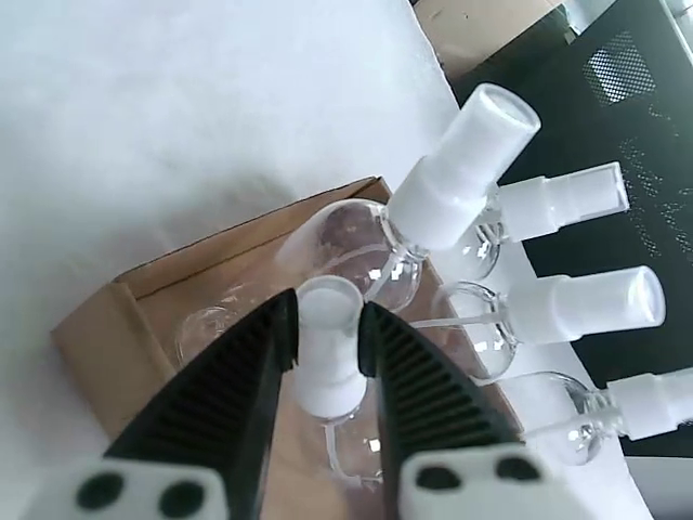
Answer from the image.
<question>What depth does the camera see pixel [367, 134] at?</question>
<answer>The camera is 0.364 m from pixel [367, 134].</answer>
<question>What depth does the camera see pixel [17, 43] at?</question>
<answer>The camera is 0.200 m from pixel [17, 43].</answer>
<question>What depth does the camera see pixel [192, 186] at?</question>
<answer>The camera is 0.233 m from pixel [192, 186].</answer>
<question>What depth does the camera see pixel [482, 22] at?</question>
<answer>The camera is 1.040 m from pixel [482, 22].</answer>
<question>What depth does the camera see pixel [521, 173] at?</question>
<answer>The camera is 0.583 m from pixel [521, 173].</answer>
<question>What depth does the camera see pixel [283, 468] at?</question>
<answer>The camera is 0.208 m from pixel [283, 468].</answer>
